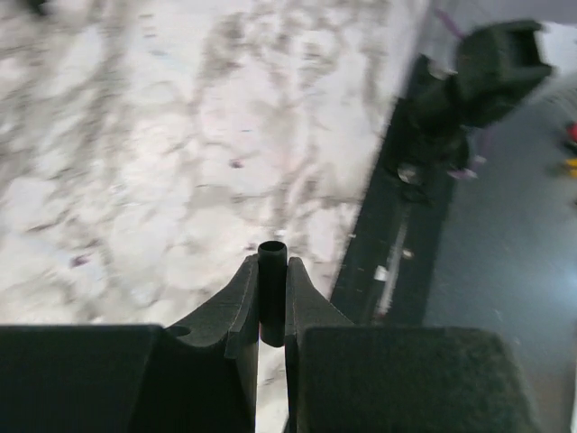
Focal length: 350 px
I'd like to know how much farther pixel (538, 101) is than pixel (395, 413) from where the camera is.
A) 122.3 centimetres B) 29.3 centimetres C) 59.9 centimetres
C) 59.9 centimetres
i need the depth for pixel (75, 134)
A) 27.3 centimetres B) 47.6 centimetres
A) 27.3 centimetres
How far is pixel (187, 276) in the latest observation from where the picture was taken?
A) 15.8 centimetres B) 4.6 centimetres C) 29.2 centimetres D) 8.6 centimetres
C) 29.2 centimetres
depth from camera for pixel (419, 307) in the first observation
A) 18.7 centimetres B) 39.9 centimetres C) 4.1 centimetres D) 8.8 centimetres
B) 39.9 centimetres
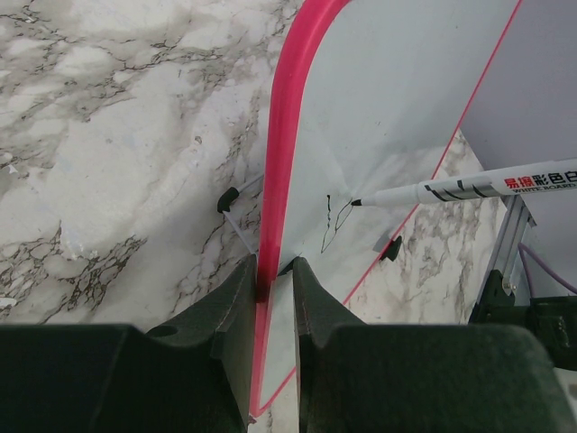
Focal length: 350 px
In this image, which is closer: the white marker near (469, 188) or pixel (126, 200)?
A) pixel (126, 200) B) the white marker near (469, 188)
B) the white marker near (469, 188)
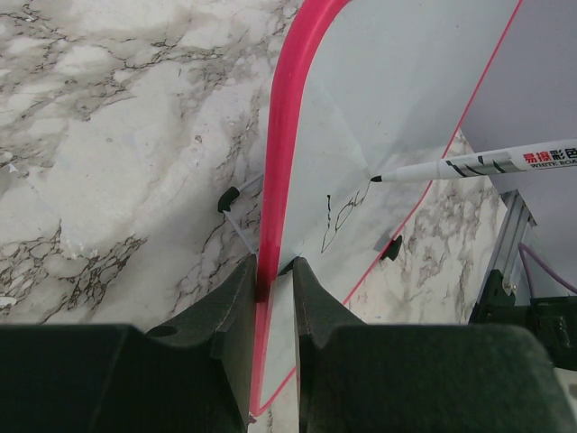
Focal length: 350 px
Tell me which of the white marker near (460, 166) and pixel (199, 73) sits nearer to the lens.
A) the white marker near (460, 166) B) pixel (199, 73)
A) the white marker near (460, 166)
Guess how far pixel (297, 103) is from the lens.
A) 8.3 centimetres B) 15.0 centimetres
A) 8.3 centimetres
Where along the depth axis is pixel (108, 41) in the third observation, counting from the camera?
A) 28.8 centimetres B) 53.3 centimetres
A) 28.8 centimetres
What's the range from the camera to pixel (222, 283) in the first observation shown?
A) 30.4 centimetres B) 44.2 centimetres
A) 30.4 centimetres
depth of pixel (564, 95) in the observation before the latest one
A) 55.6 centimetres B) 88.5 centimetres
A) 55.6 centimetres
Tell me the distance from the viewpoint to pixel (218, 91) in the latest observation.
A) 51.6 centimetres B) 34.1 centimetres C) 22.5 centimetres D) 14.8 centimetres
B) 34.1 centimetres
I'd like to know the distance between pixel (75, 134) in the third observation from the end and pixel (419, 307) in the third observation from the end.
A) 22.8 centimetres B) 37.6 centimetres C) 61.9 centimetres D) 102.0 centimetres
B) 37.6 centimetres
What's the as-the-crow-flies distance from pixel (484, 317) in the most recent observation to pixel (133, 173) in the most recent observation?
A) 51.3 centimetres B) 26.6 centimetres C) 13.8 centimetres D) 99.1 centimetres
A) 51.3 centimetres
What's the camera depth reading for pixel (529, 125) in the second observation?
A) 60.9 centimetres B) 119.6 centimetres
A) 60.9 centimetres
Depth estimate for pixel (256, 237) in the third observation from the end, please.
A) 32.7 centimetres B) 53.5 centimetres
A) 32.7 centimetres
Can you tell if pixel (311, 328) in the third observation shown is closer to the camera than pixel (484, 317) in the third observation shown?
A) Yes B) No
A) Yes
